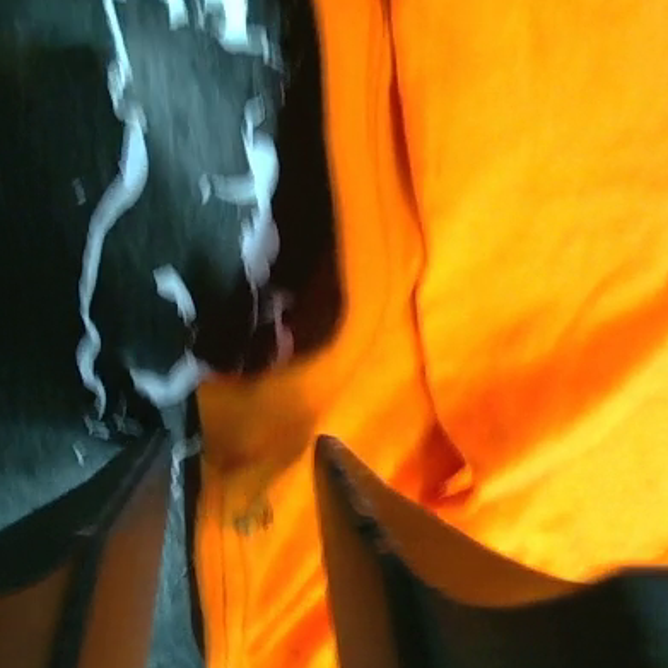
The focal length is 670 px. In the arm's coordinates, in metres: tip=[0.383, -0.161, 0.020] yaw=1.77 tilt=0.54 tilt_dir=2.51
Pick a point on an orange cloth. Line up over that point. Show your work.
Orange cloth: pixel (559, 359)
Where the gripper would land: (231, 439)
Error right in the picture: about 0.089 m
Error up in the picture: about 0.007 m
Picture right, in the arm's axes = (cos(yaw), sin(yaw)) = (cos(1.77), sin(1.77)) = (-0.198, 0.980)
Picture up, in the arm's axes = (-sin(yaw), cos(yaw)) = (-0.980, -0.198)
Move = error right * picture right + error up * picture up = 0.089 * (-0.198, 0.980) + 0.007 * (-0.980, -0.198) = (-0.024, 0.086) m
Goal = tip + move = (0.383, -0.161) + (-0.024, 0.086) = (0.359, -0.075) m
Distance to move = sqrt((-0.024)^2 + 0.086^2) = 0.089 m
Already lined up (within 0.02 m)? 0.089 >= 0.02, so no
